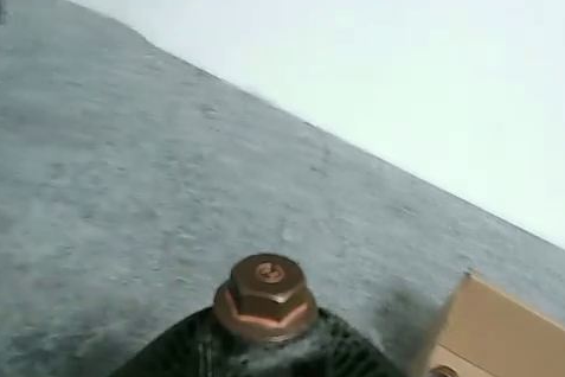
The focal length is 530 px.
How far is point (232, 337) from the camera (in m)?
0.102
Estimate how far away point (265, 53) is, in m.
0.454
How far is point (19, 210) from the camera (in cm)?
27.5
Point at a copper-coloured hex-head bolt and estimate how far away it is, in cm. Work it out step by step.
Position in the image: (267, 302)
Opposite edges: (219, 319), (306, 282)
Apparent span = √((306 − 219)² + (319 − 282)²) = 95 px
True span ≈ 1.8 cm
Distance = focal length × true span / apparent span = 530 × 1.8 / 95 = 10.0 cm
